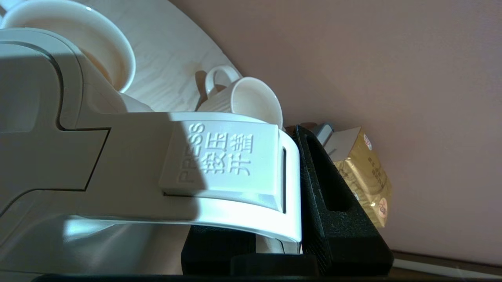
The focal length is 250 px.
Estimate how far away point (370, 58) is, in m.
0.34
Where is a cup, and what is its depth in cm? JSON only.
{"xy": [246, 99], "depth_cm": 36.1}
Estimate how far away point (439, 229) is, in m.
0.55
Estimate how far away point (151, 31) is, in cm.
35.9
